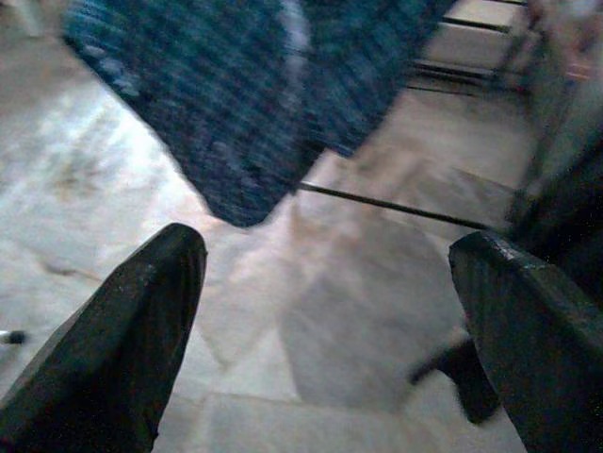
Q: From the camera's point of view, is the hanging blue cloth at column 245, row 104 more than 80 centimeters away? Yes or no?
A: No
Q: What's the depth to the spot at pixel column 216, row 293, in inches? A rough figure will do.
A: 33
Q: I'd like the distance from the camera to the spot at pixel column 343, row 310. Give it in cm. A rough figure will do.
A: 84
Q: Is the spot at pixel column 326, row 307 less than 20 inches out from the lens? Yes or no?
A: No
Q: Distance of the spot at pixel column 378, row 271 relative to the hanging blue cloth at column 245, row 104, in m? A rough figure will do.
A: 0.65
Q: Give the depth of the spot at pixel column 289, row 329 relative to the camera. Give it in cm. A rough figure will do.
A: 80
